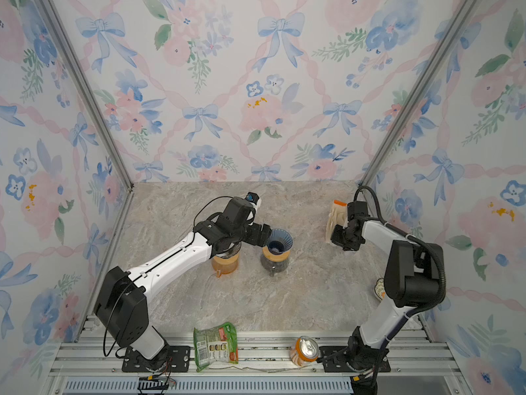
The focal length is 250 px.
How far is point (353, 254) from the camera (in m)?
0.990
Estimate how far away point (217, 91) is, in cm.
92.1
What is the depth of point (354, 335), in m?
0.696
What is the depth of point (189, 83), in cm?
89.3
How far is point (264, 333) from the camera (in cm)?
81.3
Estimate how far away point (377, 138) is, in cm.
106.2
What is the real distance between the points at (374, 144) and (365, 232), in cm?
58.4
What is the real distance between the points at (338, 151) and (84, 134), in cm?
105.4
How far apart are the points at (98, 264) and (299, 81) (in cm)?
105.4
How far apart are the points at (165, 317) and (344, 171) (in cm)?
102.9
